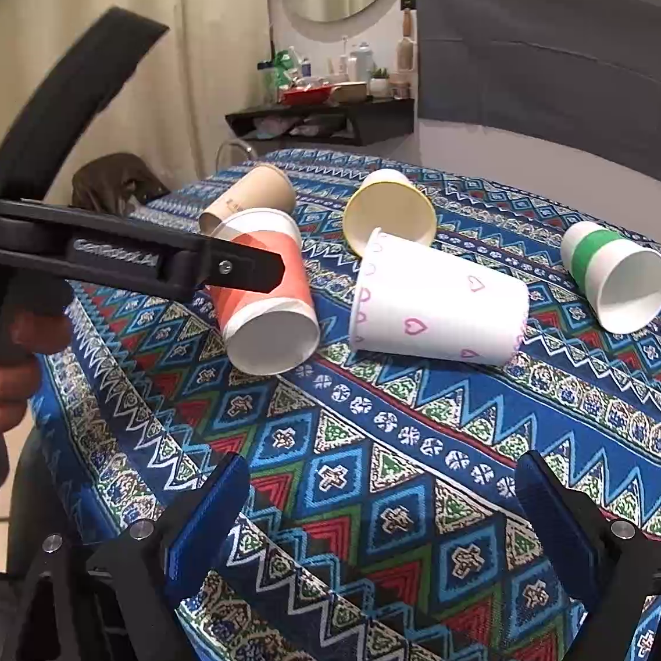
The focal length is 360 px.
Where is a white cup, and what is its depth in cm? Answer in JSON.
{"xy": [422, 300], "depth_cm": 17.6}
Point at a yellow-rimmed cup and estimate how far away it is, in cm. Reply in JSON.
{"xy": [386, 200], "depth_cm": 26.1}
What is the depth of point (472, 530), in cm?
14.5
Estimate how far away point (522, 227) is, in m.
0.360
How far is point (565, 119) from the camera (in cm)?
76.0
